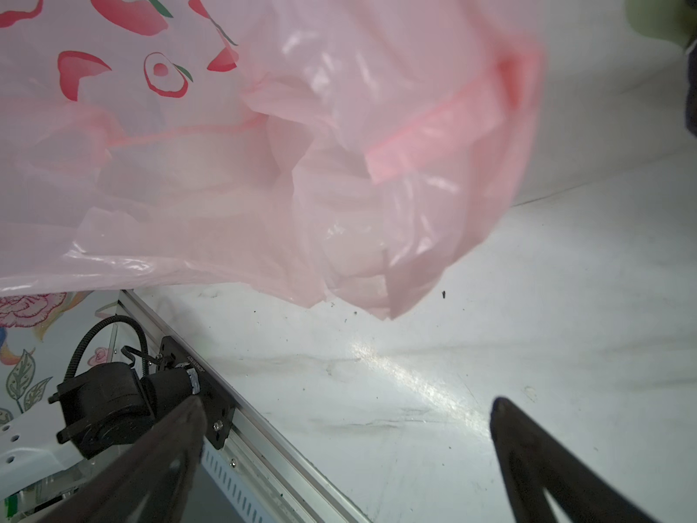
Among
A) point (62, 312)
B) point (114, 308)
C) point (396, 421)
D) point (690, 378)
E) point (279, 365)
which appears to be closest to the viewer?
point (690, 378)

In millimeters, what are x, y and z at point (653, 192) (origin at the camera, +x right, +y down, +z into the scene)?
(196, -42, 189)

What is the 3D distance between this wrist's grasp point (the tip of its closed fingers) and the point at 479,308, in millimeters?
183

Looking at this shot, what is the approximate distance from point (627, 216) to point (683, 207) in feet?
0.084

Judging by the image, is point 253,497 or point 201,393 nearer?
point 253,497

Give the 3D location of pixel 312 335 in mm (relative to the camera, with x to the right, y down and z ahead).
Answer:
(-42, 77, 335)

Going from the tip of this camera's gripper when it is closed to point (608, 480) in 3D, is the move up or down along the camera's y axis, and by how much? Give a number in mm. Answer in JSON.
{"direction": "down", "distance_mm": 87}

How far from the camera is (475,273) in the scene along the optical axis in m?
0.245

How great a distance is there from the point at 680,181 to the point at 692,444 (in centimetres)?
14.7

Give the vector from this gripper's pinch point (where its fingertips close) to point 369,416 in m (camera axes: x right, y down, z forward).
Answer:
(0.022, 0.096, 0.197)

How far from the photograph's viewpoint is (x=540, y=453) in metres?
0.074

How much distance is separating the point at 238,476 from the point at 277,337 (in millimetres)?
188

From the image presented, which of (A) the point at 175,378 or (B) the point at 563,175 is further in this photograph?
(A) the point at 175,378

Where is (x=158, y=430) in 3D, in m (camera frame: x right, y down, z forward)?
(-0.050, 0.042, 0.078)

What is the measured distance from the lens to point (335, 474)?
1.027 ft

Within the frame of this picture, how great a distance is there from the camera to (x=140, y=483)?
0.227 ft

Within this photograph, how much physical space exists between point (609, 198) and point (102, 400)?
0.518 meters

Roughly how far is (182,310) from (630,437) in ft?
1.768

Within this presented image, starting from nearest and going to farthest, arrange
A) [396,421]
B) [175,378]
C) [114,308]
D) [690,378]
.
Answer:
1. [690,378]
2. [396,421]
3. [175,378]
4. [114,308]

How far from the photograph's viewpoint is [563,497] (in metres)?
0.068

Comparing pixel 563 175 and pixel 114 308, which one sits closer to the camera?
pixel 563 175

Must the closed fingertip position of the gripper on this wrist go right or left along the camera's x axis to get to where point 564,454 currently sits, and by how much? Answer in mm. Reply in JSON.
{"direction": "right", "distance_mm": 52}

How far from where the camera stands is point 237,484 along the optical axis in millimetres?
394

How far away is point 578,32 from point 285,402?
42.3 centimetres

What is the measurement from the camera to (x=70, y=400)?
0.338 metres

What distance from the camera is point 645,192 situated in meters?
0.191

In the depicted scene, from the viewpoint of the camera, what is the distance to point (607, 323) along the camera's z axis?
0.201m
